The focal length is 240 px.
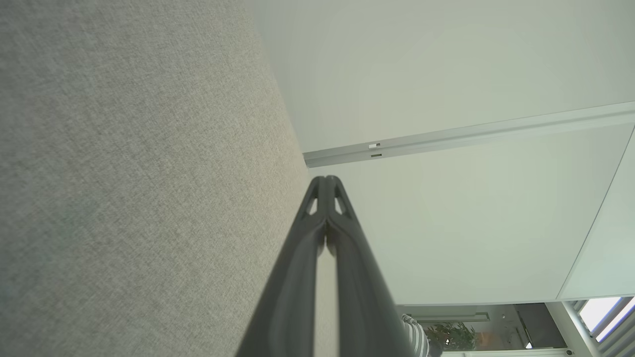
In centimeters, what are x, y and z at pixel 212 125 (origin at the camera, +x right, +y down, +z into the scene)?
(-8.8, -3.9, 20.2)

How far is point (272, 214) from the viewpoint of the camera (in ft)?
0.910

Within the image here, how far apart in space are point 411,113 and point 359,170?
0.253m

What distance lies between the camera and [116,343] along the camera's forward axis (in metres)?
0.115

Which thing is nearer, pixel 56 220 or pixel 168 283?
pixel 56 220

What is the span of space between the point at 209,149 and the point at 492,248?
3.648 ft

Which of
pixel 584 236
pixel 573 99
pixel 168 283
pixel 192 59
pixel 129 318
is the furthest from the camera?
pixel 584 236

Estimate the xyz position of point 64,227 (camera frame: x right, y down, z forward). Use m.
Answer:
(-0.112, 0.024, 0.101)

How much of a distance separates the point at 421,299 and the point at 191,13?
1.417 meters

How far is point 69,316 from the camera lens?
0.098 m

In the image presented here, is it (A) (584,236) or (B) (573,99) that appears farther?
(A) (584,236)

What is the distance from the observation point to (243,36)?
0.281 m

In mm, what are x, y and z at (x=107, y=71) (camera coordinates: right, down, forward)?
(-114, -55, 126)

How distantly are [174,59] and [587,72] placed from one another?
0.804 meters

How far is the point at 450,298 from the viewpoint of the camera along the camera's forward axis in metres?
1.167

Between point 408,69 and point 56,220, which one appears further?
point 408,69

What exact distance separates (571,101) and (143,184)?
0.852 meters

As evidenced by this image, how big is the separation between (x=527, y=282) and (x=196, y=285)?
135.1 centimetres

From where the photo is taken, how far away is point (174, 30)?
0.177 meters

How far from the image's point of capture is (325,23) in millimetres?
558

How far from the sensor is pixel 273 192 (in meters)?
0.288

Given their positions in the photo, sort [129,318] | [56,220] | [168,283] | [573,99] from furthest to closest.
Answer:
[573,99]
[168,283]
[129,318]
[56,220]

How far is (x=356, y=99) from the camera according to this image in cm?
66.9
